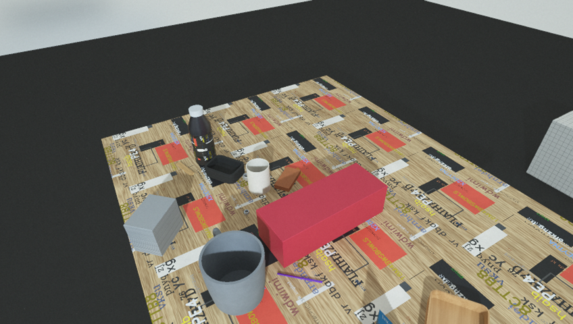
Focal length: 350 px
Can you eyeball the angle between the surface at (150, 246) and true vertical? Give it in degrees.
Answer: 0
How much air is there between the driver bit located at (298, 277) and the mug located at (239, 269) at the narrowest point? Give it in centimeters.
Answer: 2.6
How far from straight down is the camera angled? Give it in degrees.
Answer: 52
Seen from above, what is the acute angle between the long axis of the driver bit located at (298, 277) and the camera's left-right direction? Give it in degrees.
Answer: 13
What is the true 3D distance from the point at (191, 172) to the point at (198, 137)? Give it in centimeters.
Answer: 8.5
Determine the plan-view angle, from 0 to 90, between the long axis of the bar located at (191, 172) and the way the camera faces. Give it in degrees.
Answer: 44
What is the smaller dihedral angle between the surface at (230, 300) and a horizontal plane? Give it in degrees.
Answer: 86
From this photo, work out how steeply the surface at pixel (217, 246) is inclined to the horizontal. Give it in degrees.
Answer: 88
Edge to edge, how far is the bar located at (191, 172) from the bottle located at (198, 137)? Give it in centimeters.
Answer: 2.6
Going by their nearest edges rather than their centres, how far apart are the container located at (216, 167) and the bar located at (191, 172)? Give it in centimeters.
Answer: 2.7
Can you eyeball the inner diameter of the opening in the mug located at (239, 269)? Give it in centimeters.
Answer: 8.6
